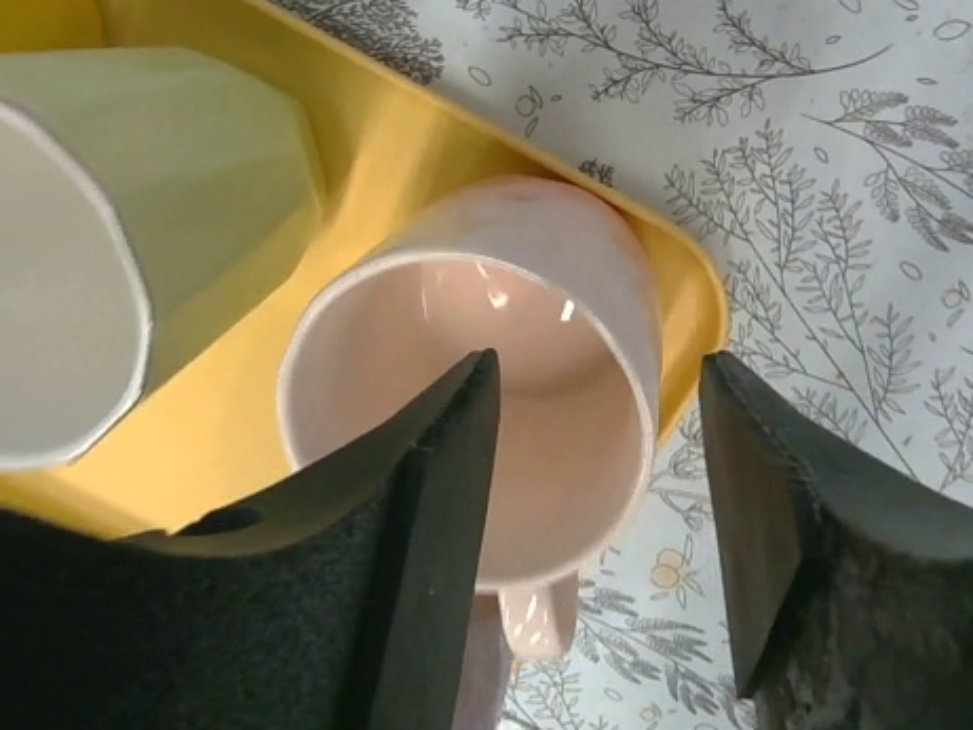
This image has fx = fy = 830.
Input: How much space is there between your fingertips and the orange divided tray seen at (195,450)? Use cm. Just the number.
Output: 21.9
Input: How much space is there between your fingertips and the pale pink cup? Use cm. Just the number.
Output: 3.7
